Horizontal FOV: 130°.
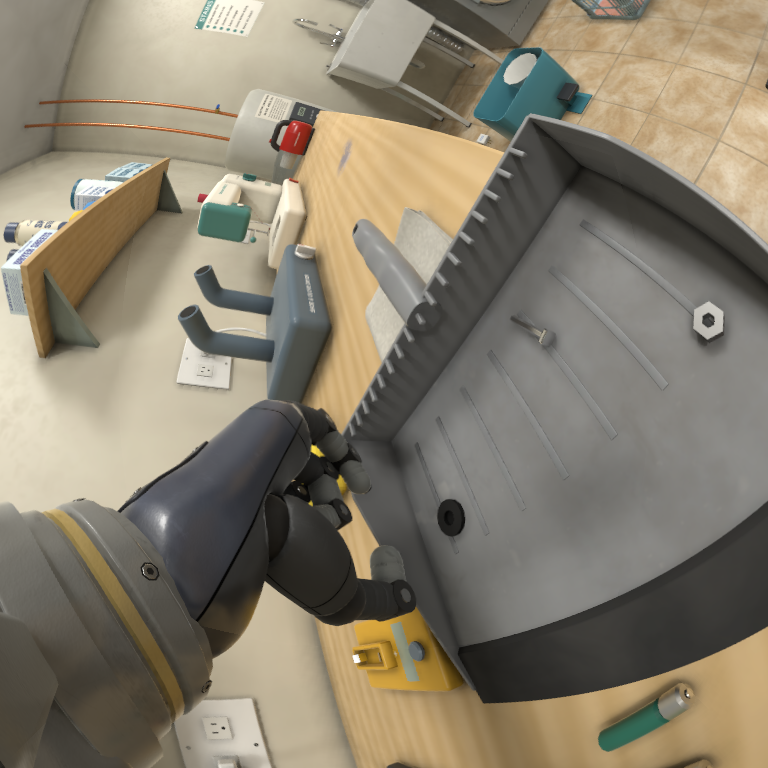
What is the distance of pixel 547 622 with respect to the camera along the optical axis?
121mm

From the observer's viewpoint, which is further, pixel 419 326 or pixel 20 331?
pixel 20 331

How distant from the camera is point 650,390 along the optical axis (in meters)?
0.10

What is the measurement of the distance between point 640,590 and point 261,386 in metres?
0.71

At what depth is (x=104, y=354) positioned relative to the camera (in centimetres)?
54.0

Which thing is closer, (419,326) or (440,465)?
(419,326)

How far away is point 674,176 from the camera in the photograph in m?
0.07

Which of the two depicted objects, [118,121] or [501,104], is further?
[118,121]

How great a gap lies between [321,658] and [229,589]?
0.47m

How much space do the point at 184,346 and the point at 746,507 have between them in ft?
2.75

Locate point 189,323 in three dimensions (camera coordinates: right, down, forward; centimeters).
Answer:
(-27.1, -8.4, 41.2)

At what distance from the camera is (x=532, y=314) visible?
0.16m

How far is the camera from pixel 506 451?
168 mm

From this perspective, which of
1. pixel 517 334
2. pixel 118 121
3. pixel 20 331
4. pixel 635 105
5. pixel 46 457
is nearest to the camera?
pixel 517 334

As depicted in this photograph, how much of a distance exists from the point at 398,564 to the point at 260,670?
39.0 cm

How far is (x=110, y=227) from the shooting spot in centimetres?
65.2

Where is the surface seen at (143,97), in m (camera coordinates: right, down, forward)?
(-1.584, -1.887, 1.231)

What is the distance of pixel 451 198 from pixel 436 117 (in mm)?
2336

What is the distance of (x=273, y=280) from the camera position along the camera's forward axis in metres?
1.01

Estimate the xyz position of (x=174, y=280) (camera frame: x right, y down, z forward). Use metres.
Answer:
(-0.596, -0.294, 0.802)

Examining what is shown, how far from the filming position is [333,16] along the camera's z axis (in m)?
1.21

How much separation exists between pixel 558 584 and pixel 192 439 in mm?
585

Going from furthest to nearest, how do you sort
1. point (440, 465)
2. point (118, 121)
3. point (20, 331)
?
point (118, 121)
point (20, 331)
point (440, 465)
